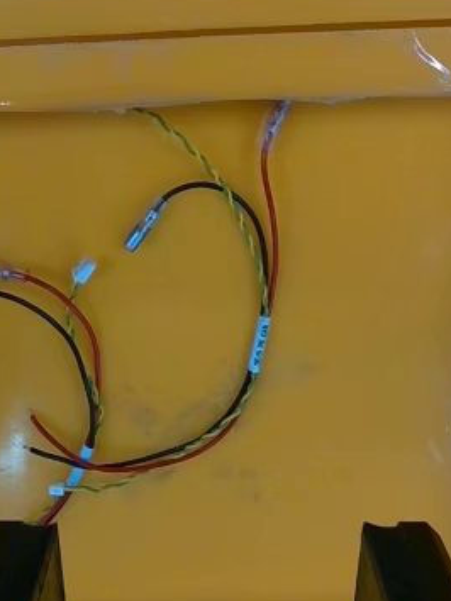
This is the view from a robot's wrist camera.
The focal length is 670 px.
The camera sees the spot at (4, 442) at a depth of 279 millimetres.
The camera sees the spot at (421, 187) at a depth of 234 millimetres.
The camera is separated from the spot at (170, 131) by 218 millimetres.
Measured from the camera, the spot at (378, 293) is 252 millimetres away.
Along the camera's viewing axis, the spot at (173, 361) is 263 millimetres out.
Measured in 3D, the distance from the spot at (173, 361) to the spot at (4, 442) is 80 millimetres.
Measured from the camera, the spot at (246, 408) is 273 millimetres away.
